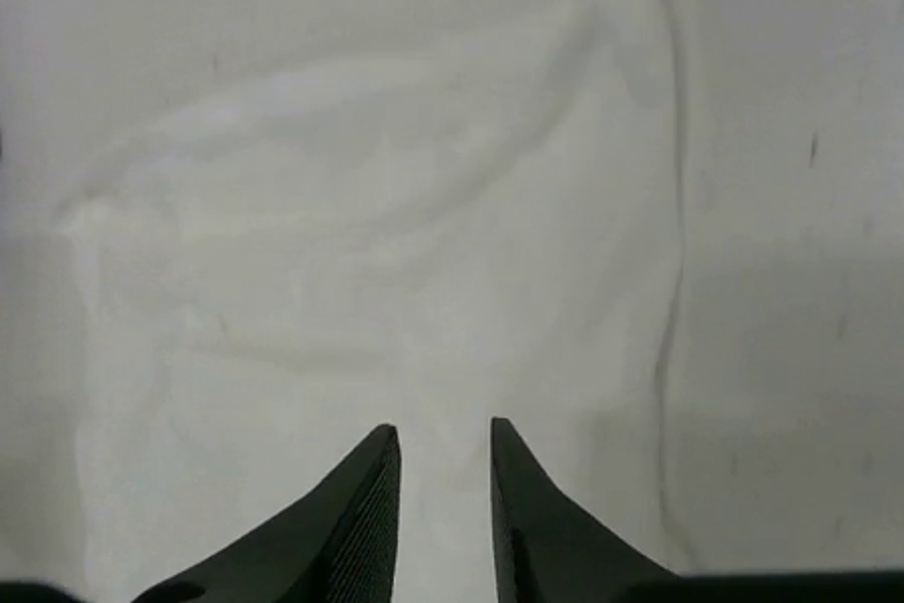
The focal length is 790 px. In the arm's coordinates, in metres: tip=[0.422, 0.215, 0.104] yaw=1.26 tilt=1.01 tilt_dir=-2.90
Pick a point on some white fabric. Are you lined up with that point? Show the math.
White fabric: pixel (418, 240)
Going straight down, the gripper lands at: (650, 391)
Error right in the picture ≈ -0.081 m
Error up in the picture ≈ 0.044 m
Picture right, in the arm's axes = (cos(yaw), sin(yaw)) = (cos(1.26), sin(1.26)) = (0.306, 0.952)
Picture up, in the arm's axes = (-sin(yaw), cos(yaw)) = (-0.952, 0.306)
Move = error right · picture right + error up · picture up = -0.081 · (0.306, 0.952) + 0.044 · (-0.952, 0.306) = (-0.067, -0.064) m
New position = tip + move = (0.422, 0.215) + (-0.067, -0.064) = (0.355, 0.151) m
Distance to move = √((-0.067)² + (-0.064)²) = 0.093 m
Lined up (within 0.02 m)? 0.093 ≥ 0.02, so no
